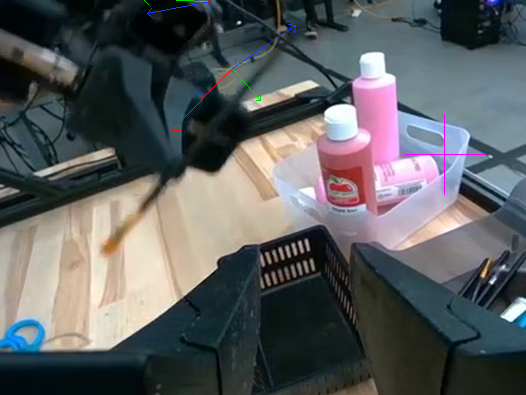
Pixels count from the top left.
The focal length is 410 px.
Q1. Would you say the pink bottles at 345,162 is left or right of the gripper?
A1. right

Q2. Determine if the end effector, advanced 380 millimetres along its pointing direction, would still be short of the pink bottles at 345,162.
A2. nope

